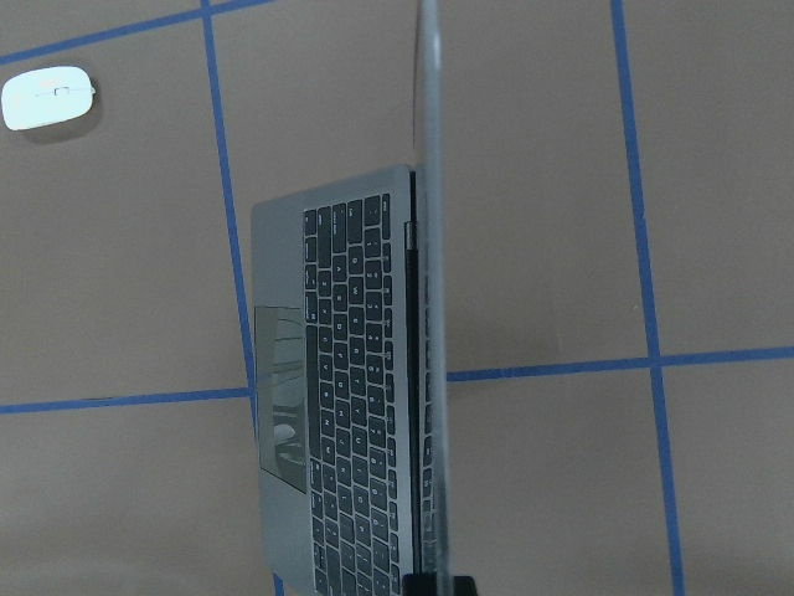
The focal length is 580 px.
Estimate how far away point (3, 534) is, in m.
0.686
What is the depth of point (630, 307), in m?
0.523
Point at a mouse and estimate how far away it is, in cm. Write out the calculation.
Position in the image: (56, 93)
Edge pixels: (42, 68), (53, 123)
Size in pixels = √((53 − 42)² + (123 − 68)²) = 56 px
Actual size ≈ 6.2 cm
Depth = focal length × actual size ÷ size in pixels = 580 × 6.2 ÷ 56 = 64.2 cm
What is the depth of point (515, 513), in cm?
55.0
